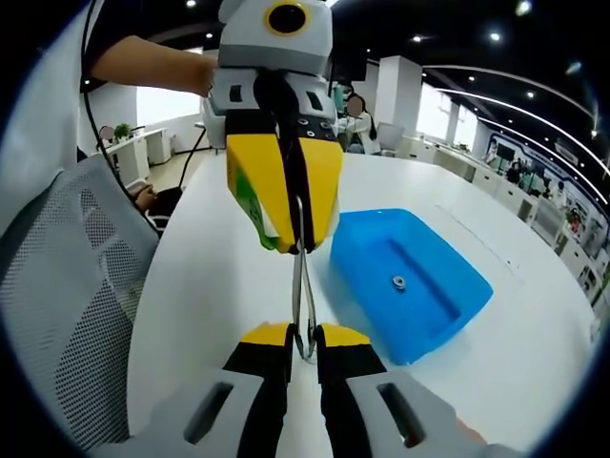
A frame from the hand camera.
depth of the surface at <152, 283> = 17.2 cm.
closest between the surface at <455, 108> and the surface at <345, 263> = The surface at <345, 263>.
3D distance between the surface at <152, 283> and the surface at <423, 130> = 551.0 cm.
